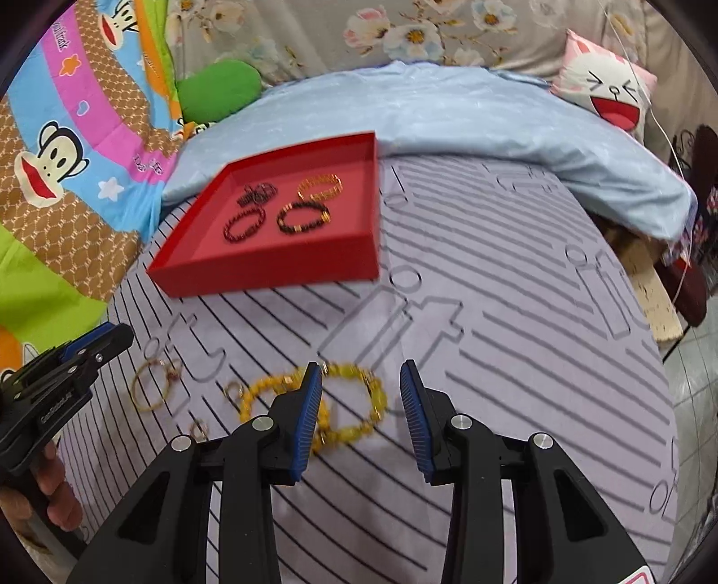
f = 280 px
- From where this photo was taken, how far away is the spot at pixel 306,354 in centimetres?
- 19.7 cm.
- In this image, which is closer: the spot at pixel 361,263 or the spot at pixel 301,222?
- The spot at pixel 361,263.
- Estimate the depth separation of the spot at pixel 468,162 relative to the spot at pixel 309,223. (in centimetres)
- 4.7 cm.
